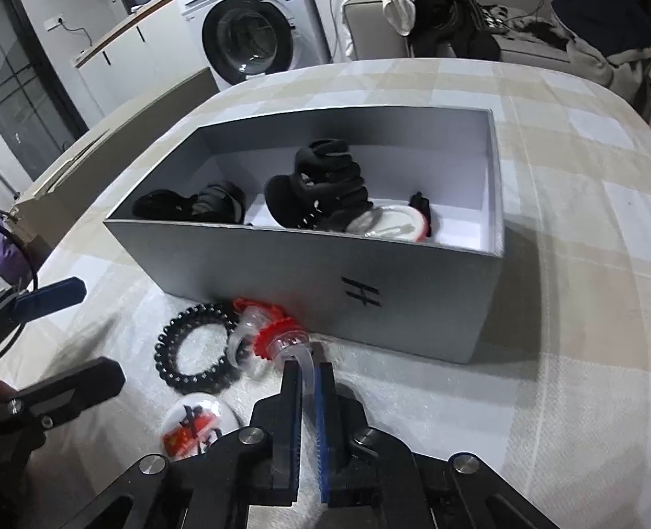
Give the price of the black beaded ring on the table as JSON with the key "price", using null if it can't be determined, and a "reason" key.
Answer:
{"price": null, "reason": "The photo does not show what it cost."}
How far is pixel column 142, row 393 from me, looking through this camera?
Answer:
14.2 cm
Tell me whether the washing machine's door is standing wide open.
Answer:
No, it looks closed.
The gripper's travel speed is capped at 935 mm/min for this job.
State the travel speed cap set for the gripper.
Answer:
The gripper's travel speed is capped at 935 mm/min.
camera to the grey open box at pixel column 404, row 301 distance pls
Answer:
10.0 cm
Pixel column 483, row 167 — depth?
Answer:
14.8 cm
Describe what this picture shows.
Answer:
A black gripper reaches toward small items, including a red and clear object, a black beaded ring and a round badge, beside an open grey box holding black items on a checked tablecloth, with a washing machine in the background.
